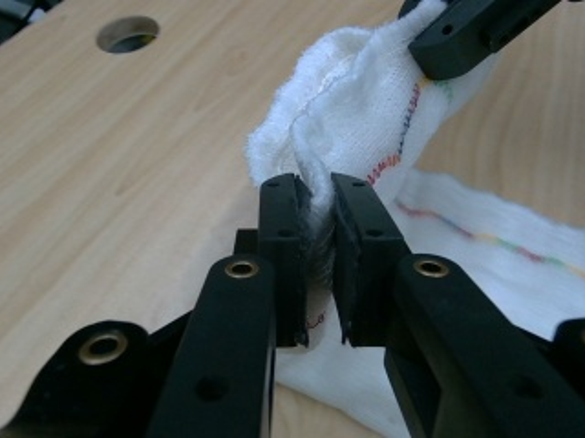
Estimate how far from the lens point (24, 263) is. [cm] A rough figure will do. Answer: 20 centimeters.
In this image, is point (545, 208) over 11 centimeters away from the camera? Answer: Yes.
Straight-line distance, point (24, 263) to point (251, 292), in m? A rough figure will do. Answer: 0.19 meters.
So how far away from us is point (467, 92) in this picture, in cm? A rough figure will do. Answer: 15 centimeters.
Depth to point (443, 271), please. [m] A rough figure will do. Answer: 0.07 meters.
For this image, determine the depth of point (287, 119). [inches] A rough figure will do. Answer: 4 inches.
